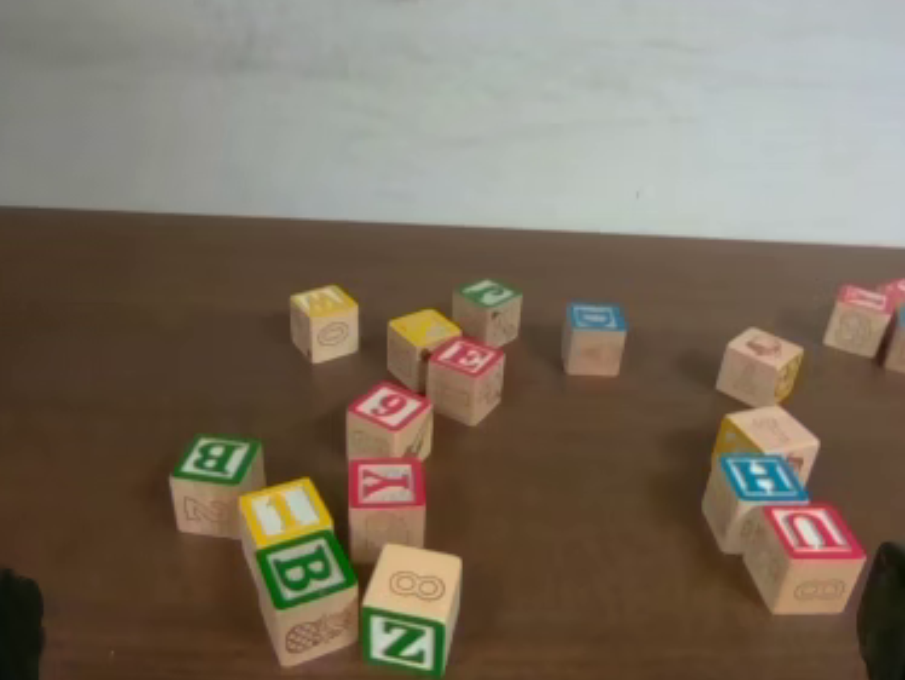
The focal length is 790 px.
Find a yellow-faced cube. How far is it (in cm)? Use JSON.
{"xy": [325, 313], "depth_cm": 43.8}
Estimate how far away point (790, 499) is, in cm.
31.8
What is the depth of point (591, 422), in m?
0.409
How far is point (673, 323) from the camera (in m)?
0.502
